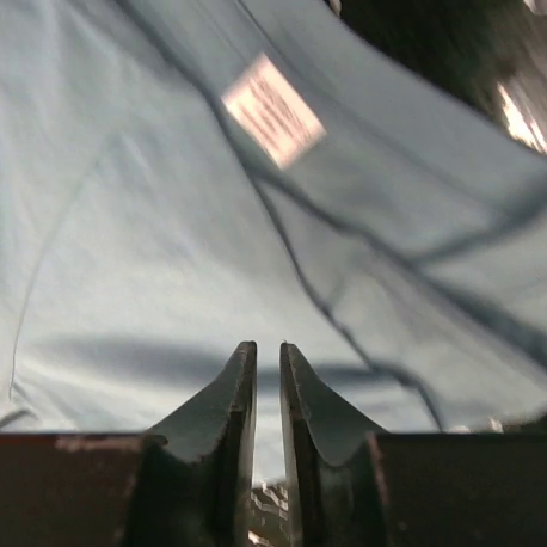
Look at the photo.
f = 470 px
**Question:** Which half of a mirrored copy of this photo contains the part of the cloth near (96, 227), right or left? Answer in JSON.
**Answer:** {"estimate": "right"}

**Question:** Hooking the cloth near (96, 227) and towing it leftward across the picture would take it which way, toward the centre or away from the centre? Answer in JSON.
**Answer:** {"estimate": "away from the centre"}

